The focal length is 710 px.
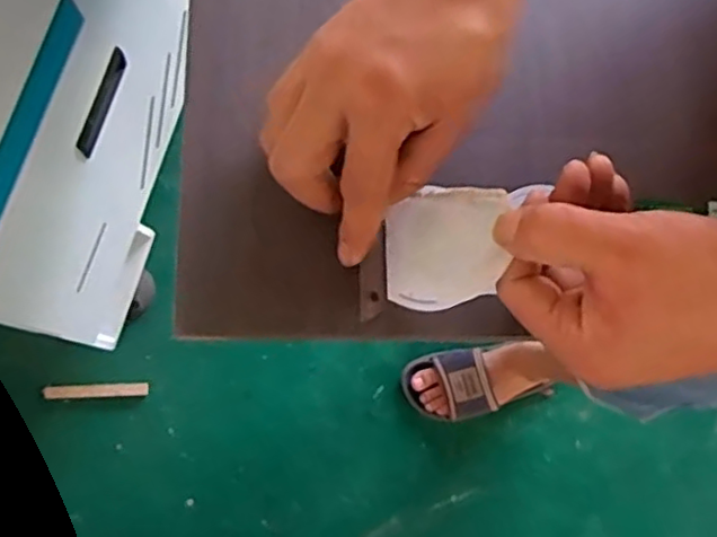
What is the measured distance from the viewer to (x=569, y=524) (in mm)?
1244

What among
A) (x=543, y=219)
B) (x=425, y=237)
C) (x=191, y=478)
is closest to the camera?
(x=543, y=219)

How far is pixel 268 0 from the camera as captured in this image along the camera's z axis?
38.0cm

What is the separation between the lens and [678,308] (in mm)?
280

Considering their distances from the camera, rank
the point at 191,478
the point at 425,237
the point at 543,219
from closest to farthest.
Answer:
the point at 543,219 < the point at 425,237 < the point at 191,478

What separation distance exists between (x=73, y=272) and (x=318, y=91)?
590 millimetres

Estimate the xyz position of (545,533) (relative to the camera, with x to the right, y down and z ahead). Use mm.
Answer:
(323, 457, 1234)

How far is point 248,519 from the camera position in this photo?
3.856 ft

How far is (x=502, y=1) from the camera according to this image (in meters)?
0.301

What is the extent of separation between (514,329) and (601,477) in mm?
1039

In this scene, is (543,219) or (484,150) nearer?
(543,219)

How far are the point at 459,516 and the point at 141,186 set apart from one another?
0.754 meters

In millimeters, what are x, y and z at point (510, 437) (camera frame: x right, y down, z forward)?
(265, 294, 1246)

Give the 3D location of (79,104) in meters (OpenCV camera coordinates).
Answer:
(-0.265, -0.156, 0.678)

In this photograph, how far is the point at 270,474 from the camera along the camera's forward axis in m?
1.195

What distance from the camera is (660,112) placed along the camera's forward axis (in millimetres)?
373

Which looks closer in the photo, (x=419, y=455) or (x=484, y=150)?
(x=484, y=150)

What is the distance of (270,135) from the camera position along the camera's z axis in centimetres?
32.7

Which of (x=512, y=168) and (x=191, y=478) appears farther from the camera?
(x=191, y=478)

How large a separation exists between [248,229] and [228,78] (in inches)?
3.17

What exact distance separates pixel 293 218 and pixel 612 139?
171mm

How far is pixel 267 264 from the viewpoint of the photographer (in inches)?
14.31

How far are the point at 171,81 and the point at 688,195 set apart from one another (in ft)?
2.374
